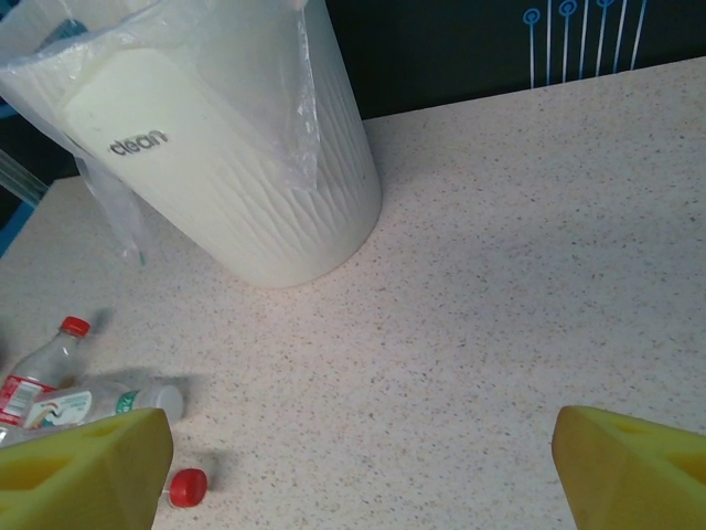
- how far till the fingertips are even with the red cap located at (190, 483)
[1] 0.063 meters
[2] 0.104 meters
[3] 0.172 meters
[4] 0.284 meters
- [3] 0.172 meters
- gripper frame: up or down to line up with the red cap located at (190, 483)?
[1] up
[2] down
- [2] down
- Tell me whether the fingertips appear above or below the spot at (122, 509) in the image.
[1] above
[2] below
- [1] above
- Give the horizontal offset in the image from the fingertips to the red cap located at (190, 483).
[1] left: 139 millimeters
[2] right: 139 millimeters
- [1] left: 139 millimeters
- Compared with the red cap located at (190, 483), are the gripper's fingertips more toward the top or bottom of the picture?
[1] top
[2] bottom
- [1] top
